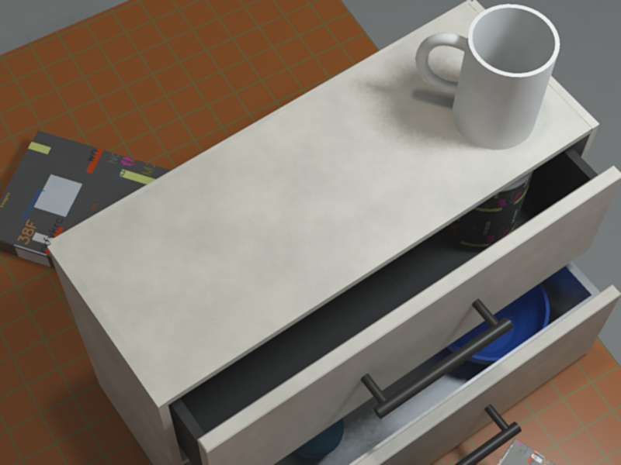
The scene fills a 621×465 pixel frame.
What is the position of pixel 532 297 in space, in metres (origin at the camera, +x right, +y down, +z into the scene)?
(0.218, 0.064, 1.156)

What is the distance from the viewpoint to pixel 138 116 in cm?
129.8

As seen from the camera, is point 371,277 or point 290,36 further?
point 290,36

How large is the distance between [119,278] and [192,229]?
0.223ft

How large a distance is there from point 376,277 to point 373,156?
0.141 meters

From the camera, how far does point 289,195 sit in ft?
3.024

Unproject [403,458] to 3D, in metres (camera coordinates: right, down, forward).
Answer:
(0.079, 0.194, 1.009)

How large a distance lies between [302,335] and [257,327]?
0.150m

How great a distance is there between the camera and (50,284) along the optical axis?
1.197m

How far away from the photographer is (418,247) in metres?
1.055

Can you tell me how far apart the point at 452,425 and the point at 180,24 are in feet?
1.947

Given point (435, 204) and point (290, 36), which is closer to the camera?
point (435, 204)

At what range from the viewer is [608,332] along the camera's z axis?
79.02 inches

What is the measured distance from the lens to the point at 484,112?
0.907 m

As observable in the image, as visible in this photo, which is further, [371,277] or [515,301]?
[515,301]

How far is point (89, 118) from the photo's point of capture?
51.02 inches

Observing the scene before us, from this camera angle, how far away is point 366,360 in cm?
89.8
